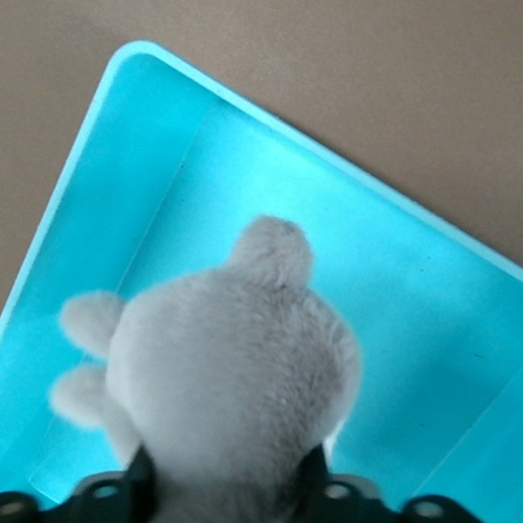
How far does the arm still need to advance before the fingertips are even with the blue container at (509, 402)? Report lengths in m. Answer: Around 0.114 m forward.
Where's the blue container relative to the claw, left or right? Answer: Right, I think.
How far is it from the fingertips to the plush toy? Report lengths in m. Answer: I'd put it at 0.050 m.
